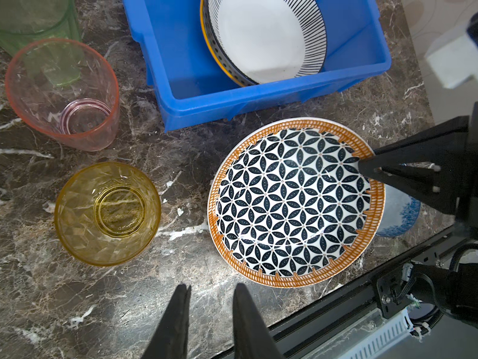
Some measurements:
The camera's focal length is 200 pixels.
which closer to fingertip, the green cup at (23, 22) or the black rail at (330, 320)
The closer one is the green cup.
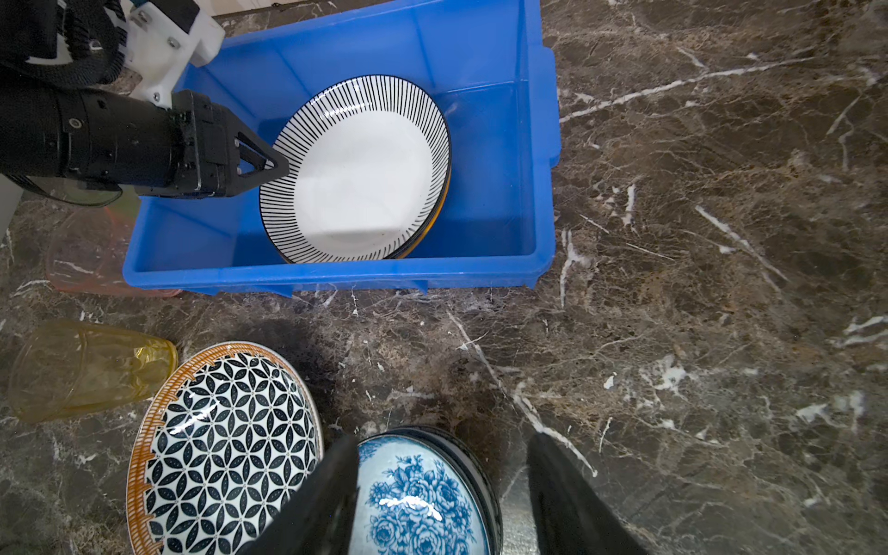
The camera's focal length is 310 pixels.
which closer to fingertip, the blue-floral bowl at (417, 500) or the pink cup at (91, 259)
The closer one is the blue-floral bowl.
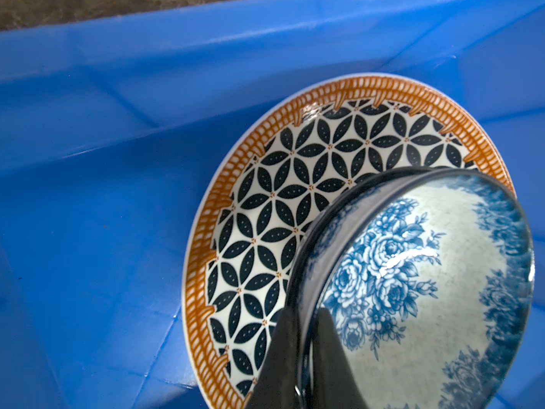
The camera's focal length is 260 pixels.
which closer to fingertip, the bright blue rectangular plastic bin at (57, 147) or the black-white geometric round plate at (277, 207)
The closer one is the black-white geometric round plate.
